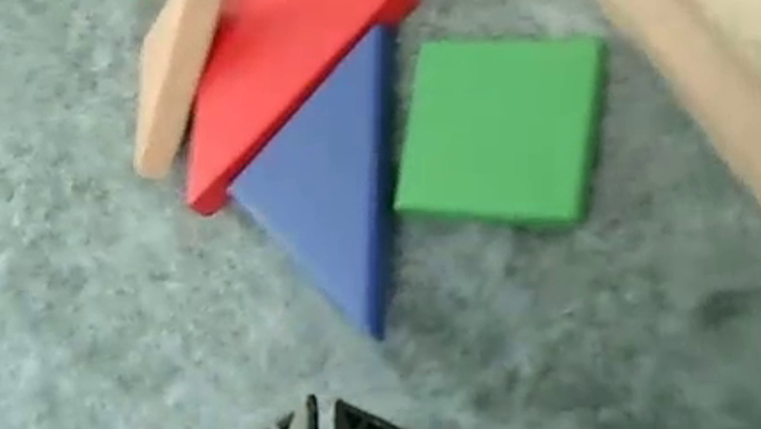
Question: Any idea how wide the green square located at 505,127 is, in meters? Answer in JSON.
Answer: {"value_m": 0.04}

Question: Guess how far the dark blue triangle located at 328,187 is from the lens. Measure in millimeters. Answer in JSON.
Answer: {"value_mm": 157}

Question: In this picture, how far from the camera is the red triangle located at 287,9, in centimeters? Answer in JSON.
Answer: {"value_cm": 17}

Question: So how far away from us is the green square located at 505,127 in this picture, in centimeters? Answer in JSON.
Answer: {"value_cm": 15}

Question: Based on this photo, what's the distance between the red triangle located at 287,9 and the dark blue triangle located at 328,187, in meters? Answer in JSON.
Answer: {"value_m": 0.04}

